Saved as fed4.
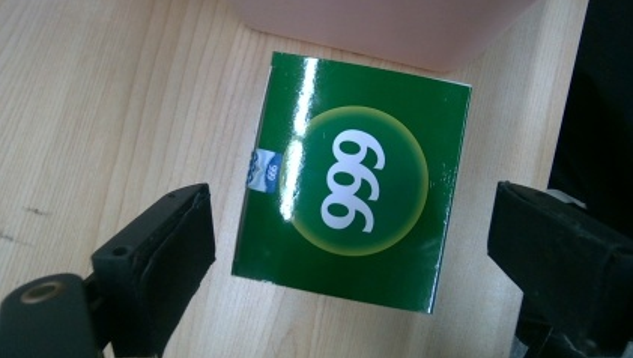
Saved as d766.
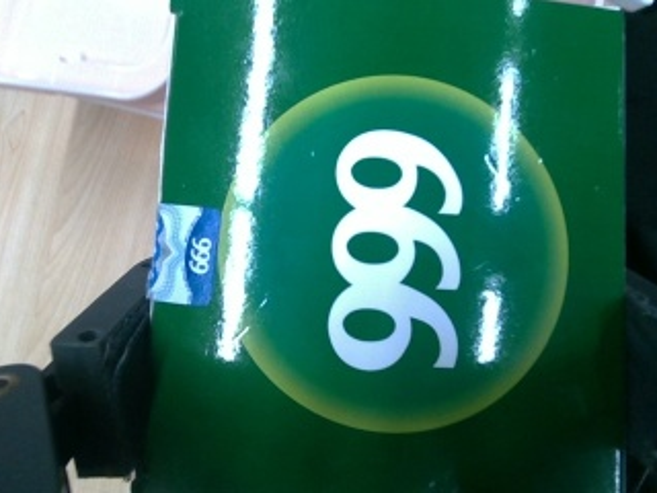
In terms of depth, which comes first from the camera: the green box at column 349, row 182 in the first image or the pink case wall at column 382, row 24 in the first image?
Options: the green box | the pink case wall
the green box
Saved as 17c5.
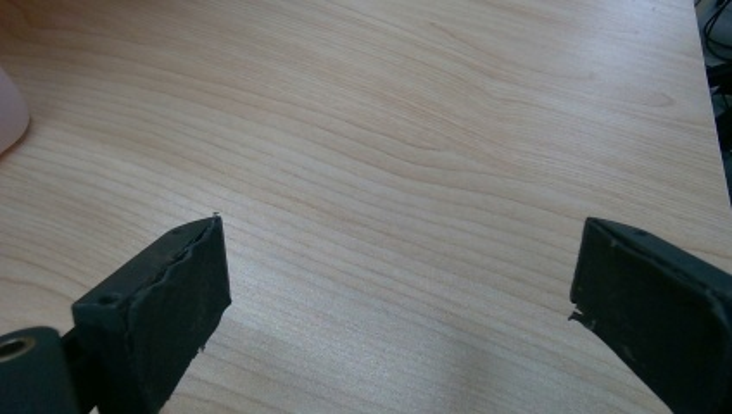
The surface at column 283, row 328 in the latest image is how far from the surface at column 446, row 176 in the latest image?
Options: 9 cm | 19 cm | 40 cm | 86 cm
9 cm
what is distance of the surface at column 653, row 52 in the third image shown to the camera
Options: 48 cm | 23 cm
23 cm
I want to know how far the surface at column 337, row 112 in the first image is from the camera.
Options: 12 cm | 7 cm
12 cm
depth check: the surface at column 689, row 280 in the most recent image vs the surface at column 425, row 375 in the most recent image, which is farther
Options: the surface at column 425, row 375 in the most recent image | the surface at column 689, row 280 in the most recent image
the surface at column 425, row 375 in the most recent image
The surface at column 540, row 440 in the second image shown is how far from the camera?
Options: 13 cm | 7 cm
7 cm
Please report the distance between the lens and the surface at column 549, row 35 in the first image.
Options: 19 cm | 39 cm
19 cm
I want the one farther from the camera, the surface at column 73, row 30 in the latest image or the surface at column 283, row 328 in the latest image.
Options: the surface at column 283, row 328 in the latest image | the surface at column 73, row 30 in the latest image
the surface at column 73, row 30 in the latest image
